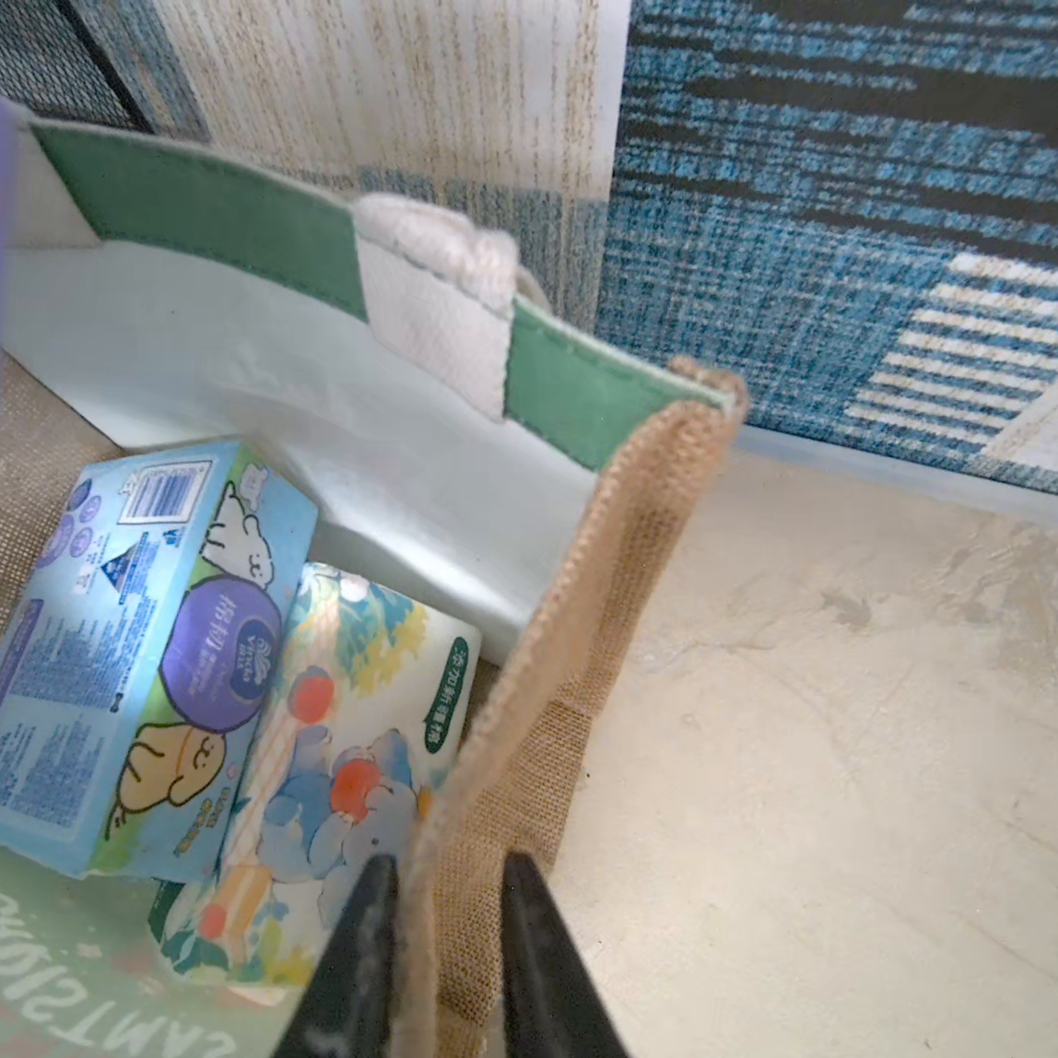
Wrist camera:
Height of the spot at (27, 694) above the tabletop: 117mm
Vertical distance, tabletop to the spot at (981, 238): 110mm
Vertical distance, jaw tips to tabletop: 211mm
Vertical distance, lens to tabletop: 317mm
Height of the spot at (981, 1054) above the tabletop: 0mm
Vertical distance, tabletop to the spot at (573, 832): 0mm
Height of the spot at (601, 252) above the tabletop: 76mm
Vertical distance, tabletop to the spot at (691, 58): 161mm
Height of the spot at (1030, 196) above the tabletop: 128mm
